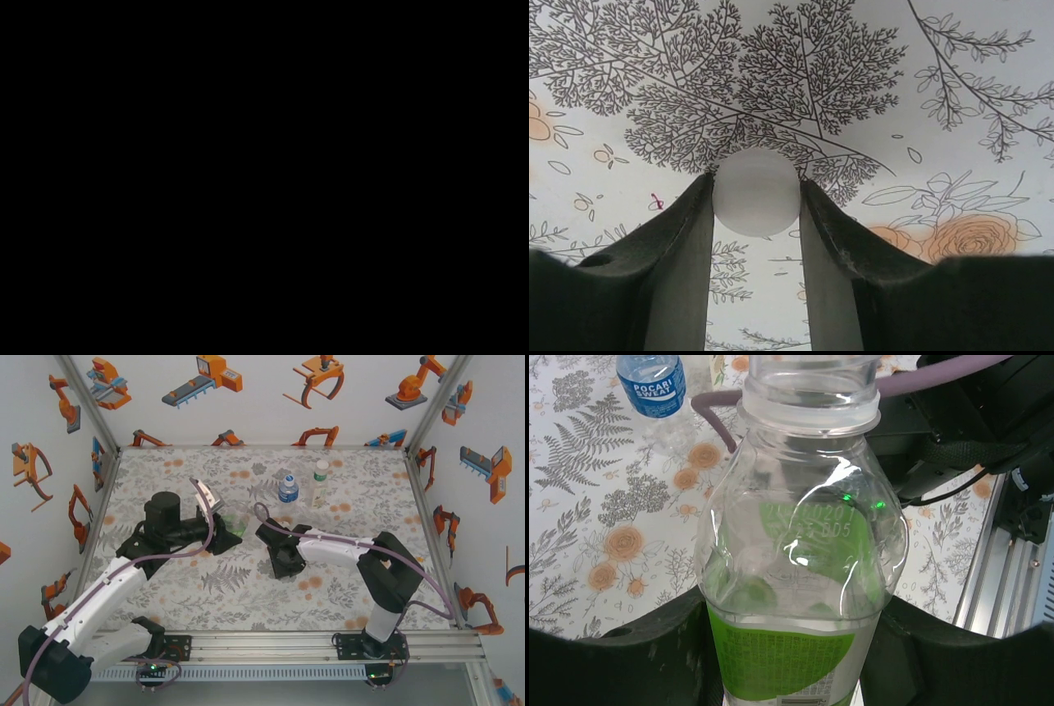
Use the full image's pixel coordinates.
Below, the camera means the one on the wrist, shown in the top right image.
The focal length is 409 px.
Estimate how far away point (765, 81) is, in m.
0.13
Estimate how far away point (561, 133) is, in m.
0.14
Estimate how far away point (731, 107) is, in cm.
13.6
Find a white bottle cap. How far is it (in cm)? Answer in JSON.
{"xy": [756, 190], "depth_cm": 14.3}
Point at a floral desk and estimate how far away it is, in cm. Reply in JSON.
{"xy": [740, 10], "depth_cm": 11.8}
